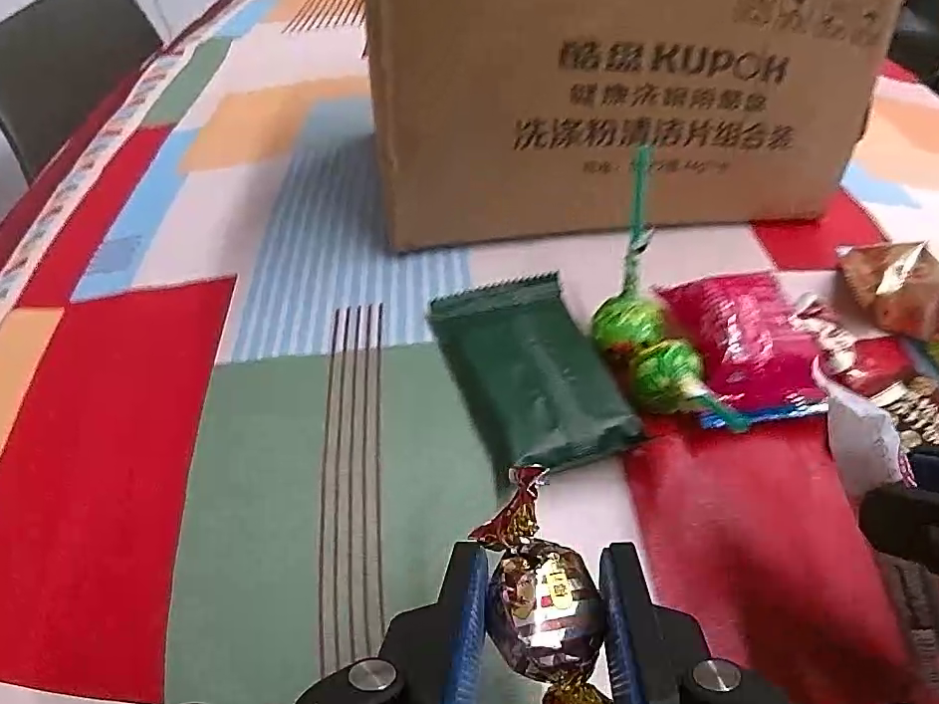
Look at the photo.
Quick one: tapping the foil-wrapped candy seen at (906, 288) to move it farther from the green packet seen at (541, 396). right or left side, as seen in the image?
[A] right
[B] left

[B] left

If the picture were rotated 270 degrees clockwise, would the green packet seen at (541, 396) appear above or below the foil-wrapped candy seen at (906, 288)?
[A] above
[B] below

[B] below

